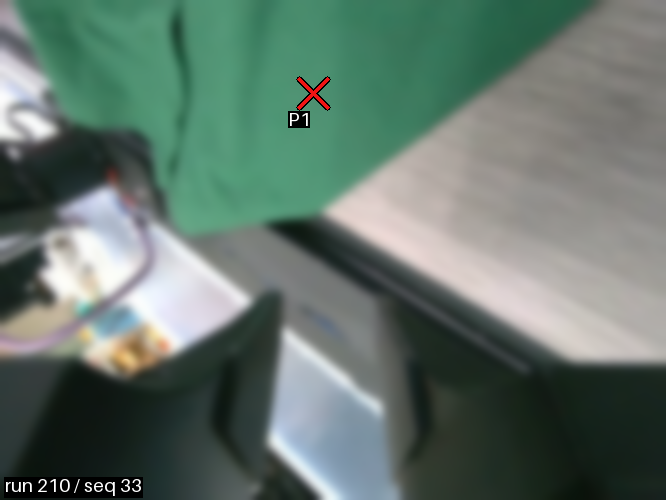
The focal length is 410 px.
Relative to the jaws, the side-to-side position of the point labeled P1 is 0.7 cm left.
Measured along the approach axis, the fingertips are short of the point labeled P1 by 7.3 cm.
